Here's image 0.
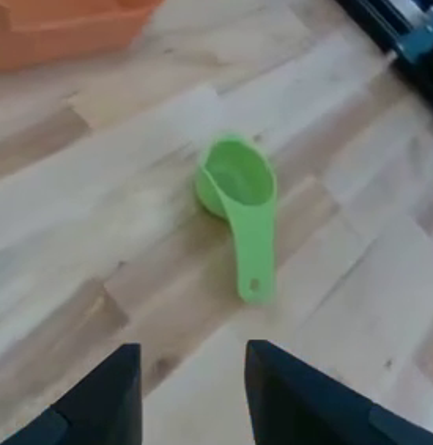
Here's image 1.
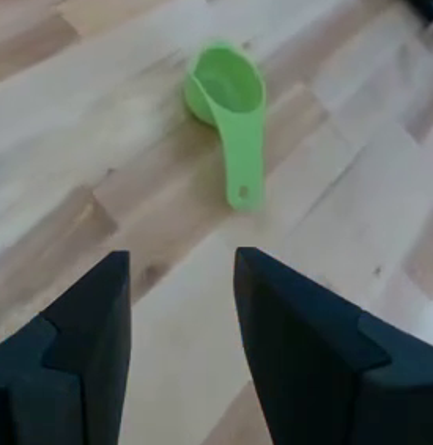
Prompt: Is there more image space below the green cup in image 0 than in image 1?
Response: no

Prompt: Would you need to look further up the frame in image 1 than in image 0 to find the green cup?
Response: yes

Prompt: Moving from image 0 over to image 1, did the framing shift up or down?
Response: down

